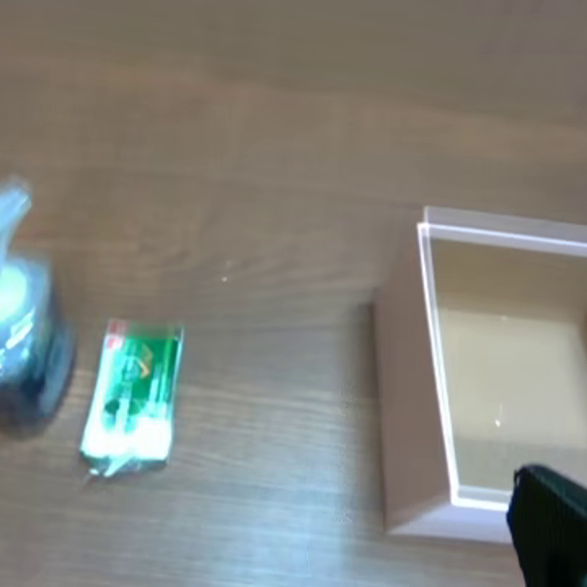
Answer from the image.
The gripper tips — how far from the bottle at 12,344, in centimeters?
Roughly 22.9 centimeters.
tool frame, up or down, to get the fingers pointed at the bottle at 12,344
It's down.
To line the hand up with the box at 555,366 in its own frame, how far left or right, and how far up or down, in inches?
It's 9.8 inches to the right and 6.8 inches down.
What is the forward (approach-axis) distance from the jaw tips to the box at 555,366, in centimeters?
29.5 centimeters ahead.
